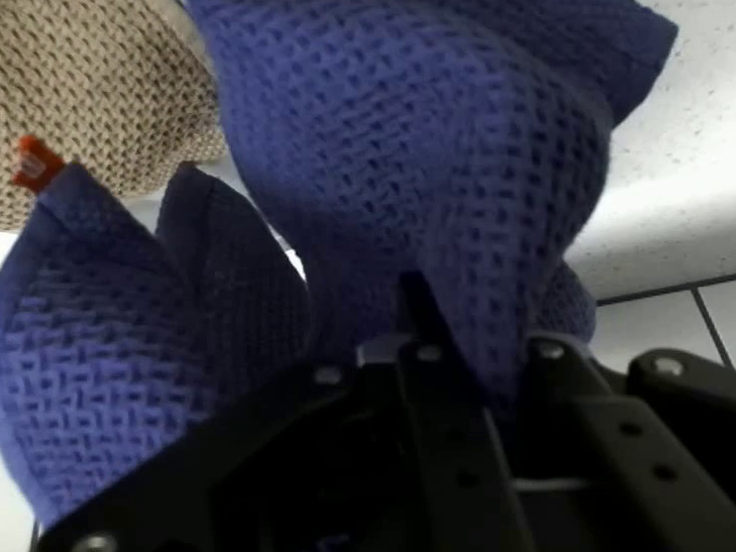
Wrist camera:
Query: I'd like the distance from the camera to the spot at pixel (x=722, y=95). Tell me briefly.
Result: Roughly 30.4cm from the viewpoint.
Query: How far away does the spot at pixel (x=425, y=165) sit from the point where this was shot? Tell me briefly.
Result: Close to 14.1cm.
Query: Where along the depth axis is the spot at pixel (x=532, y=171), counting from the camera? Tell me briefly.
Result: Roughly 13.0cm from the viewpoint.
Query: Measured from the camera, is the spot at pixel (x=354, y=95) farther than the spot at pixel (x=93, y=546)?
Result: yep
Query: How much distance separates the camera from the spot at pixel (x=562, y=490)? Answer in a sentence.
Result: It's about 9.8cm away.
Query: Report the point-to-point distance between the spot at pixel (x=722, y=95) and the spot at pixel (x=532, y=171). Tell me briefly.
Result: Around 21.6cm, point to point.
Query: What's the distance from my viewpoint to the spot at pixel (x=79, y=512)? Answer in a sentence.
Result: I'd say 8.9cm.
